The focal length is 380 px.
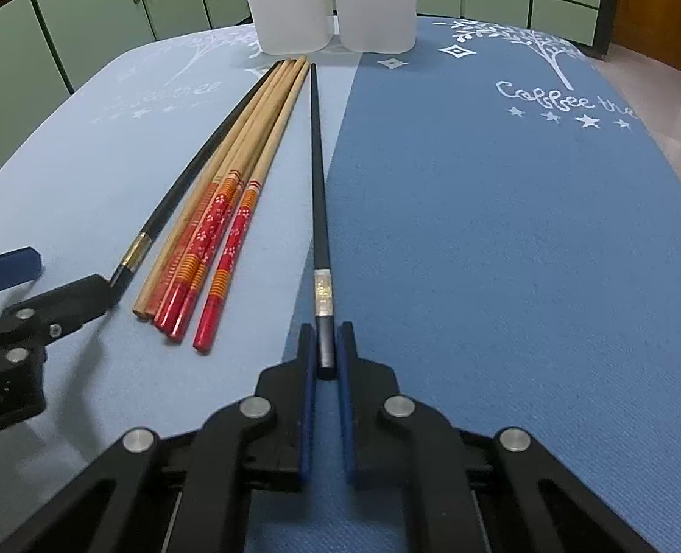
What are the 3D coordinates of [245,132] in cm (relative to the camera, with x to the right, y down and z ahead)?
(-5.7, -8.6, 20.7)

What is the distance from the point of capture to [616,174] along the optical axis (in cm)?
16.7

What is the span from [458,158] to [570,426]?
0.140 metres

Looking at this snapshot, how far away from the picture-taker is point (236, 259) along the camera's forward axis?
15.5 centimetres

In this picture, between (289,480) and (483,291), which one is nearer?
(289,480)

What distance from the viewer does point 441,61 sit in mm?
254

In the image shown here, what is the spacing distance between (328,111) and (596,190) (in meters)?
0.167

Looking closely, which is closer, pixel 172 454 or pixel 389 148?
pixel 172 454

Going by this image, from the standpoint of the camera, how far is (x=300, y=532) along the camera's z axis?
9.3 centimetres

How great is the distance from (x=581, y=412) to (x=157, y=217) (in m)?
0.206

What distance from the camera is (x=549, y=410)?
0.107 m

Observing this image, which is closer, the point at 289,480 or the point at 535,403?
the point at 289,480

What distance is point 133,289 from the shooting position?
0.150m

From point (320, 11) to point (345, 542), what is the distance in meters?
0.341

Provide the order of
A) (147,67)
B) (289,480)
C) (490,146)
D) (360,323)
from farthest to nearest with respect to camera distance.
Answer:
(147,67) → (490,146) → (360,323) → (289,480)

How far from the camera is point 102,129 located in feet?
0.819

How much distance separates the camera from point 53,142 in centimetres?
25.6

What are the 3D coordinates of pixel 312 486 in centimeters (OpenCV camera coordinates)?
(-0.8, 6.5, 10.1)

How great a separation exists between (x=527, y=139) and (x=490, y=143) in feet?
0.090

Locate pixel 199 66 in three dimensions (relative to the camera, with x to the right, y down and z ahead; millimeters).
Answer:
(-133, -196, 293)

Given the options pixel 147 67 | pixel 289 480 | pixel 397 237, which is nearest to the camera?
pixel 289 480

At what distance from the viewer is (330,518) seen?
9.5cm

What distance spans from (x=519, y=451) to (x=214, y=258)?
13.8cm
